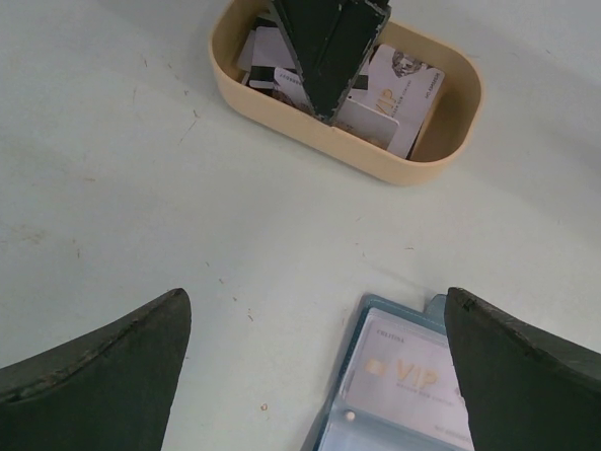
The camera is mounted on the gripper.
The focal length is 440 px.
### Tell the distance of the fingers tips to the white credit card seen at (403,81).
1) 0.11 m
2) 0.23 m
2

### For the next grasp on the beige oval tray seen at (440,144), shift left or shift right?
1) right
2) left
1

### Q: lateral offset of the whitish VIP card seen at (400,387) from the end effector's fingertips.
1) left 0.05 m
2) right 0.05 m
2

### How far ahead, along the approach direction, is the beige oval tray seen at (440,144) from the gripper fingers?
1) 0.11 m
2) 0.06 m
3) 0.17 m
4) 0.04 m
3

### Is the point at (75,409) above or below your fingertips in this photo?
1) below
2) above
1

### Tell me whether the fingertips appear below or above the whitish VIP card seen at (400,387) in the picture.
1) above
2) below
1

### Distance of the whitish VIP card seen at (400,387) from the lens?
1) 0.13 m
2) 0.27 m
2

